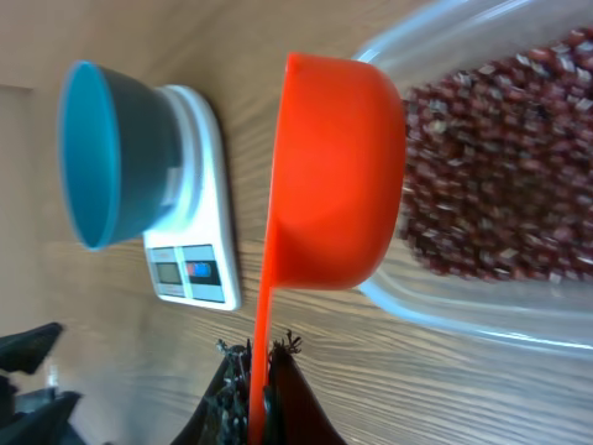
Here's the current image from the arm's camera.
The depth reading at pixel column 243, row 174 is 34.9 cm.
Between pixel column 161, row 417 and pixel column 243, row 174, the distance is 36.4 cm.
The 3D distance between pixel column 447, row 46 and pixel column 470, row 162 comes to 5.0 cm.
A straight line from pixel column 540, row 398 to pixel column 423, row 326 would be 6.3 cm long.
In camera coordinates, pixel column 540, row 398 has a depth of 19.6 cm.
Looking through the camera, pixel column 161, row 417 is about 51.3 cm away.
